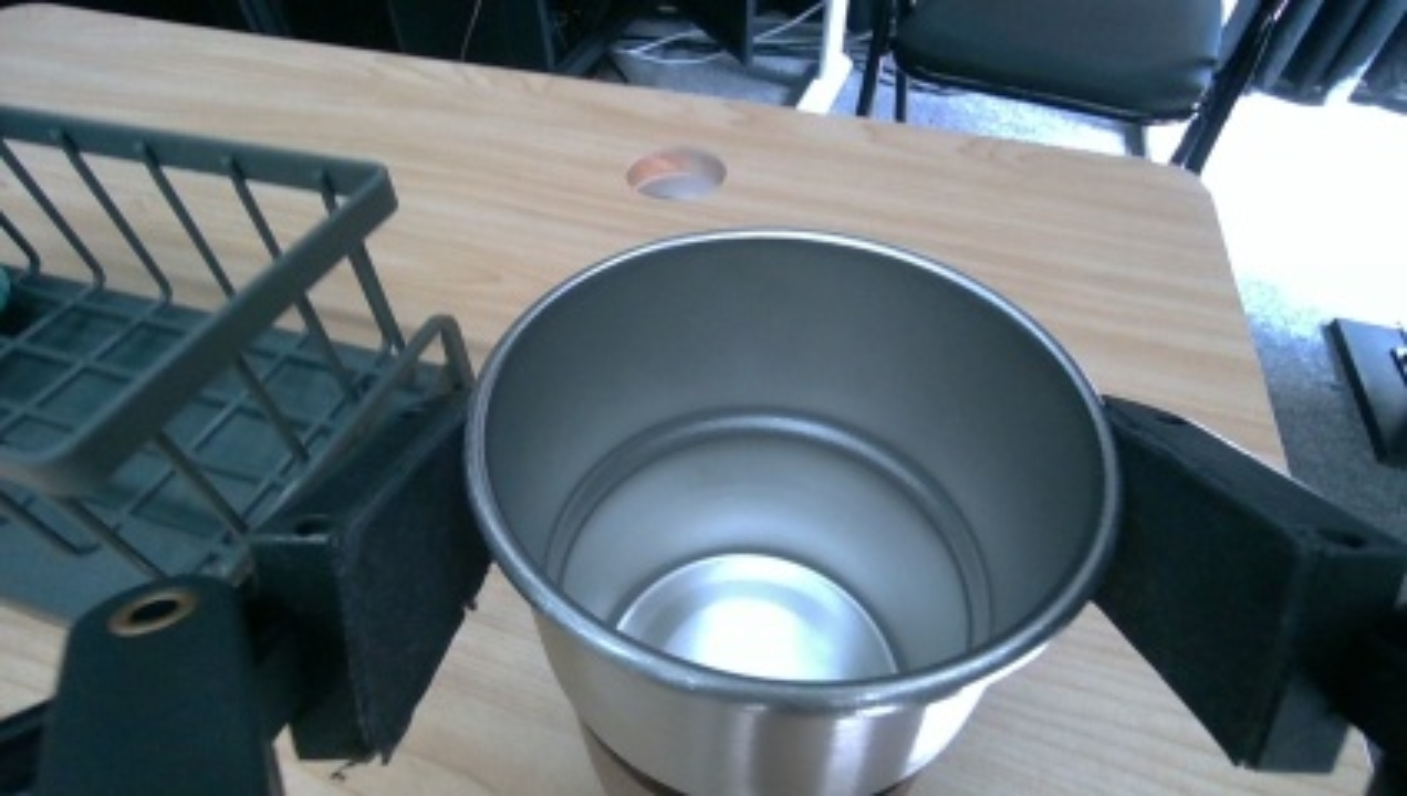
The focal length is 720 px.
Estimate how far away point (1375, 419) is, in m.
0.975
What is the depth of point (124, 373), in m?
0.211
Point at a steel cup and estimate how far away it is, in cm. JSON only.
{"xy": [794, 499], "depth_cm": 13.5}
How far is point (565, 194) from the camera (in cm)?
34.4
